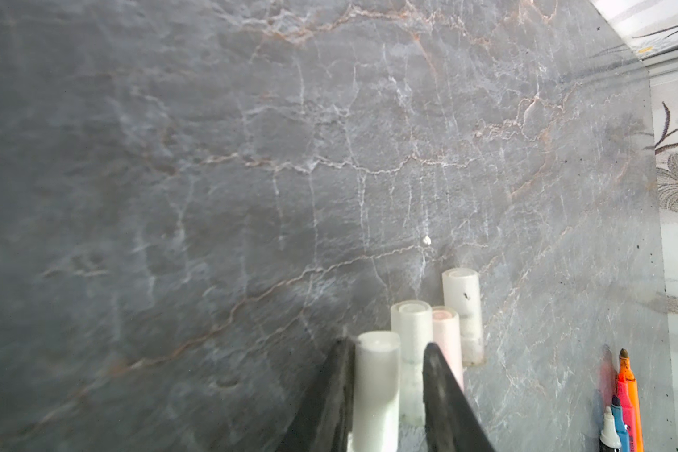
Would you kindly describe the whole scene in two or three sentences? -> A grey surface with white and rusty-brown veins fills most of the view. Near the bottom, two dark gripper fingers are on either side of a white cylinder, with two more whitish cylinders and a pale pink one just behind. At the lower right are slim marker-like items in orange, pink, blue and white, and part of a white patterned area shows along the right edge.
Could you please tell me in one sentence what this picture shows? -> It shows a dark gripper around a white cylinder on a grey, marble-patterned surface, with more pale cylinders and some colourful pen-like items nearby.
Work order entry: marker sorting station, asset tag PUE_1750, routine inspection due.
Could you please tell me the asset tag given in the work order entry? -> The asset tag is PUE_1750.
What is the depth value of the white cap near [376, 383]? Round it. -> That's 4 inches.
